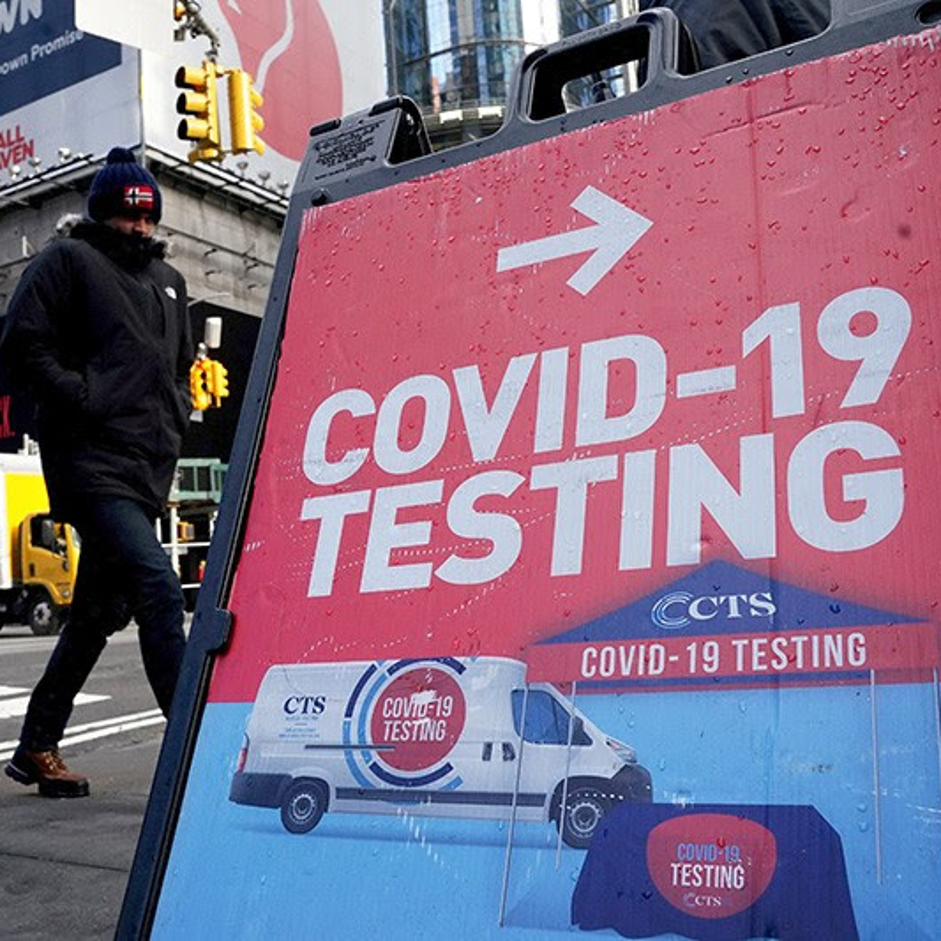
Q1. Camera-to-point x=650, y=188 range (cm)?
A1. 317

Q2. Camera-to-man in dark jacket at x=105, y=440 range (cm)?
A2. 492

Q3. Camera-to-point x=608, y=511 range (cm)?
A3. 301

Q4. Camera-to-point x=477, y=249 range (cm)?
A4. 328

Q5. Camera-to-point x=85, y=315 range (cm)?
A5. 500

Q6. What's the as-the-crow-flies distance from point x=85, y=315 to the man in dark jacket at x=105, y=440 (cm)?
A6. 36

